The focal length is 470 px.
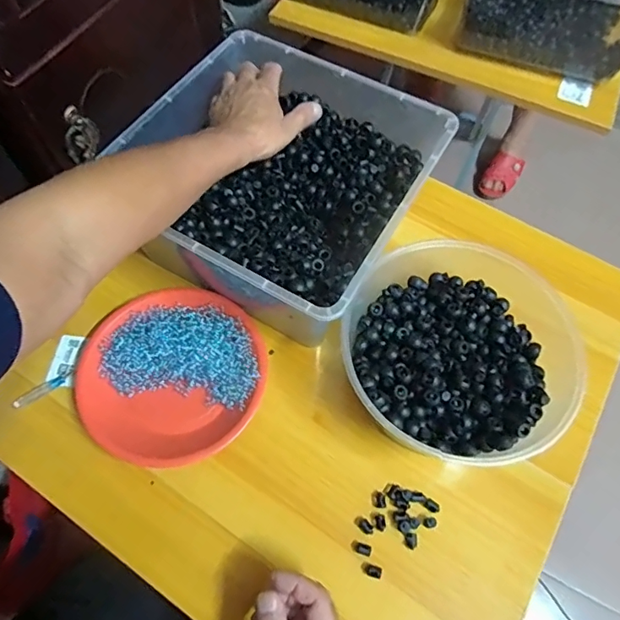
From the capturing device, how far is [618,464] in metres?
1.19

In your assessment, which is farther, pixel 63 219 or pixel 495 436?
pixel 495 436

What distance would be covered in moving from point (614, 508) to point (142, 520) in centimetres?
111.6

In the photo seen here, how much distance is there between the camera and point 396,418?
1.477 ft

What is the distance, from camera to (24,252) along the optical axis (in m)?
0.28

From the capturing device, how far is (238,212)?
1.738 ft

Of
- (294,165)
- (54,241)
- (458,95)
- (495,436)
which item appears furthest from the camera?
(458,95)

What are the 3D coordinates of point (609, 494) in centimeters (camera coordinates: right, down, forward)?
(73.7, 45.4, 116.1)

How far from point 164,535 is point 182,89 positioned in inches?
20.47

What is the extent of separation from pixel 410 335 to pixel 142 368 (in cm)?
29.2

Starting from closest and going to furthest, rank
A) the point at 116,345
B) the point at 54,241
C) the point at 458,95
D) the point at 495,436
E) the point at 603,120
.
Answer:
the point at 54,241, the point at 495,436, the point at 116,345, the point at 603,120, the point at 458,95

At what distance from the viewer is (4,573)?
64.9 cm

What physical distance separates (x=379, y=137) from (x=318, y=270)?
21.1 cm

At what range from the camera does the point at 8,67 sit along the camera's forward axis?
0.48 meters

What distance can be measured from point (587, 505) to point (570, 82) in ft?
3.27

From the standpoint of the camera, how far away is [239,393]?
497mm

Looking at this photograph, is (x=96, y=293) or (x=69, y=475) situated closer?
(x=69, y=475)

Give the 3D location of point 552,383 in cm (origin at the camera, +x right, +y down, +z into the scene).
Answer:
(24.2, 7.3, 47.0)

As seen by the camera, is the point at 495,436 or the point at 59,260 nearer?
the point at 59,260

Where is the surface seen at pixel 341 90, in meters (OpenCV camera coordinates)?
(0.039, -0.269, 0.579)

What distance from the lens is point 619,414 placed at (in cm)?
126.5

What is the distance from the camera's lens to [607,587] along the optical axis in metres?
1.04

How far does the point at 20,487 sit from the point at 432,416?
0.61m
